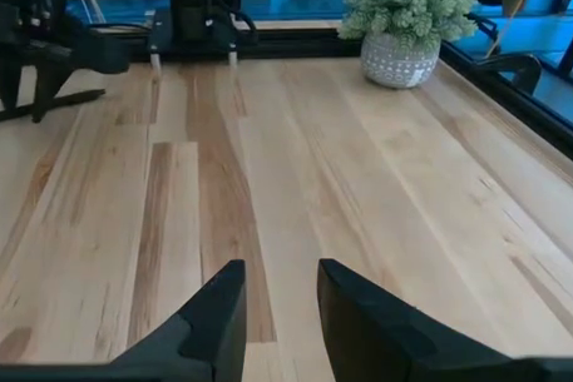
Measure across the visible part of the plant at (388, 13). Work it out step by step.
Physical span ≈ 12.7 cm
Endpoints: (347, 13), (465, 13)
Apparent span = 465 − 347 = 118 px
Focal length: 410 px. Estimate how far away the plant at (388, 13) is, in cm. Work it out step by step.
Distance from the camera = focal length × physical span ÷ apparent span = 410 × 12.7 ÷ 118 = 44.1 cm
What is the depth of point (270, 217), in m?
0.318
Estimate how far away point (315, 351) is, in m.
0.230
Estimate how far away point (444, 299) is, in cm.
25.9
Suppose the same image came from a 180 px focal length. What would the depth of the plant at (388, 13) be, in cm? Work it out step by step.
Distance from the camera = focal length × physical span ÷ apparent span = 180 × 12.7 ÷ 118 = 19.4 cm
